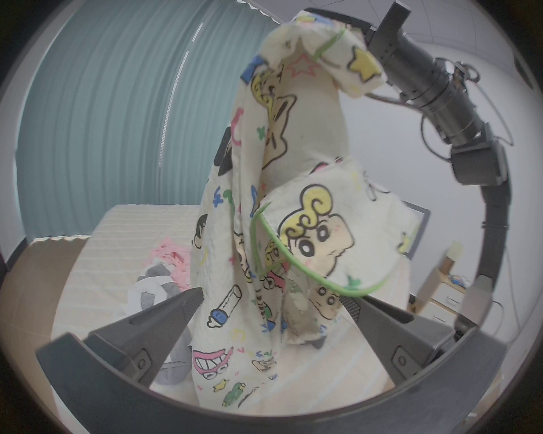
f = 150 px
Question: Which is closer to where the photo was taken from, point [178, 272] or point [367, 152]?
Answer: point [178, 272]

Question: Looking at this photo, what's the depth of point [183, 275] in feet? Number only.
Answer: 1.2

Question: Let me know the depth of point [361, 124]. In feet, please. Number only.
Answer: 4.2

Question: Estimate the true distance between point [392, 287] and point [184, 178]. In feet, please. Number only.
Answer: 5.8

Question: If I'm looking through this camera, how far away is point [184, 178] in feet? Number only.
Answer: 4.2

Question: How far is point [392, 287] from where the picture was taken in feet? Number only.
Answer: 1.8

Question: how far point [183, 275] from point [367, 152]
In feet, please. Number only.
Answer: 5.8

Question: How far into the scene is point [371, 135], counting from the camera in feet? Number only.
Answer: 4.0

